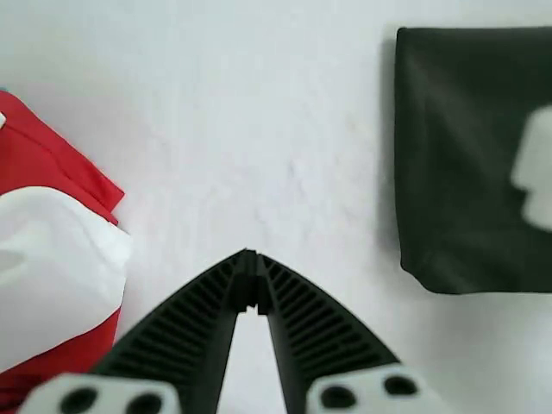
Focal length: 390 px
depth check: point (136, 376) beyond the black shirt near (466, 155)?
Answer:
Nope
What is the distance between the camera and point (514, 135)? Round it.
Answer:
24 centimetres
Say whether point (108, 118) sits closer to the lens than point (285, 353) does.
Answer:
Nope
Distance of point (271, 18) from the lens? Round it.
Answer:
23 centimetres
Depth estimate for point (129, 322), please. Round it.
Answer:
25 centimetres
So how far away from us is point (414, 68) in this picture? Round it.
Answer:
23 centimetres
